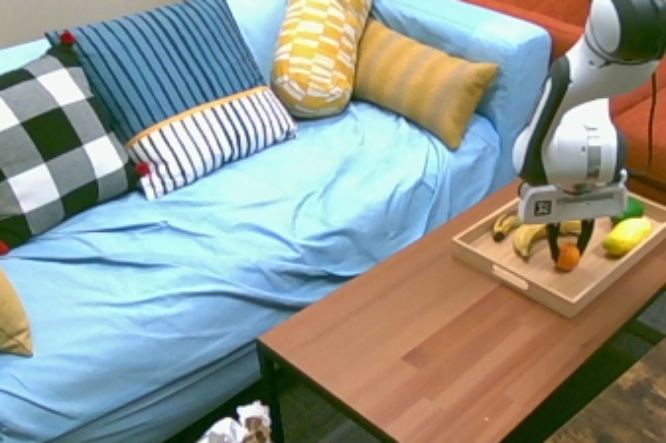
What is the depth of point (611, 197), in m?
1.431
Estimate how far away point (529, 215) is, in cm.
142.3
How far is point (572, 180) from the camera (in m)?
1.260
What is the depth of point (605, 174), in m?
1.261
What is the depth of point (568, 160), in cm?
123.9
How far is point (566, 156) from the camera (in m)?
1.238
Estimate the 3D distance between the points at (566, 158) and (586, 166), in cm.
3.6
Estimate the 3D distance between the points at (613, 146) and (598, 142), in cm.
2.6
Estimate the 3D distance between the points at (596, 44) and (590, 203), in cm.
41.4
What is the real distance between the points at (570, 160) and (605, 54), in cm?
21.7
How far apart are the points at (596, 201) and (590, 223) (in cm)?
5.1
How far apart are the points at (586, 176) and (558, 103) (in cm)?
16.4
